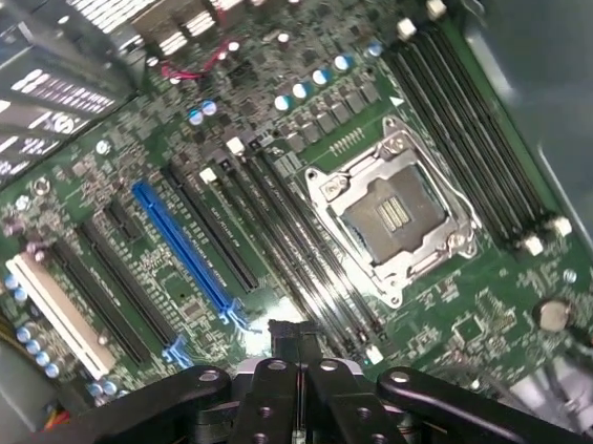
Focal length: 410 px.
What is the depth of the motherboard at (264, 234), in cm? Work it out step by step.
Real span ≈ 32.0 cm
Edges: (41, 365), (496, 99)
Span in the image = √((496 − 41)² + (365 − 99)²) = 527 px
Distance = focal length × real span ÷ span in the image = 410 × 32.0 ÷ 527 = 24.9 cm
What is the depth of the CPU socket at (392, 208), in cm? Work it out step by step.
Real span ≈ 8.4 cm
Edges: (357, 156), (433, 268)
Span in the image = √((433 − 357)² + (268 − 156)²) = 135 px
Distance = focal length × real span ÷ span in the image = 410 × 8.4 ÷ 135 = 25.5 cm
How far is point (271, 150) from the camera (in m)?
0.247
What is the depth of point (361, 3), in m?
0.239
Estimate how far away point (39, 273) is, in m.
0.240
